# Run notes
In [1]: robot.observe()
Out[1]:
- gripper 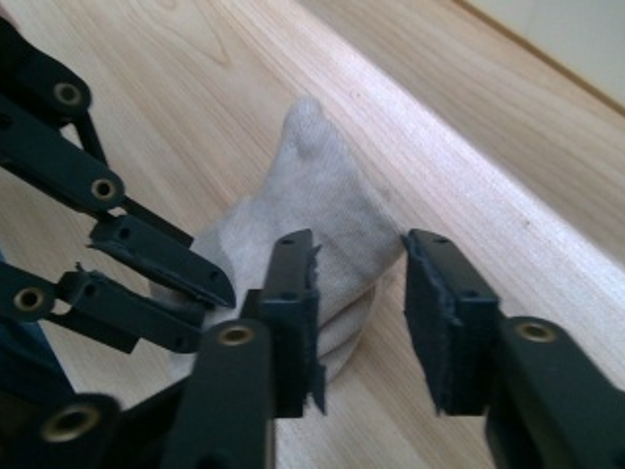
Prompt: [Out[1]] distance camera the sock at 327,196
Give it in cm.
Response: Depth: 9.4 centimeters.

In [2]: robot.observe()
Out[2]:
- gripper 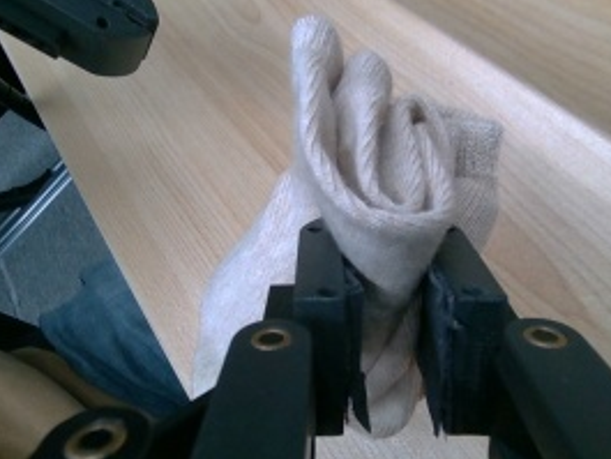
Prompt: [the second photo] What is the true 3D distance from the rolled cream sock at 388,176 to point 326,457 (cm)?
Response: Best guess: 11.4 centimeters.

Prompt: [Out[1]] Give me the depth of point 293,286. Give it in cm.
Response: Close to 7.2 centimeters.

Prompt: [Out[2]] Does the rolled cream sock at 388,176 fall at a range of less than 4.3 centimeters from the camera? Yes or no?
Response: no

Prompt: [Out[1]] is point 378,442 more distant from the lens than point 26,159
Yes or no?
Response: yes

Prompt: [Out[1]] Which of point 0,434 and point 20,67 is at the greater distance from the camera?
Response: My answer is point 0,434.

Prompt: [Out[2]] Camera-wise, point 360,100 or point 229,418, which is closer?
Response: Point 229,418, it seems.

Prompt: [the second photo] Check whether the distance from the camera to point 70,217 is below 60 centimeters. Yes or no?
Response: no

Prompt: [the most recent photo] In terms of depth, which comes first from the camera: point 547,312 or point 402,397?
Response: Point 402,397.

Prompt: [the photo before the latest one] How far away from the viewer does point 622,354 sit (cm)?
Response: It's about 12.5 centimeters away.

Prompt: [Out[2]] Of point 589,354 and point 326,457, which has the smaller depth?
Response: Point 589,354 is nearer the lens.

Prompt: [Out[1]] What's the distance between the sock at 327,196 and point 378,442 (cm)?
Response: Straight line: 8.4 centimeters.

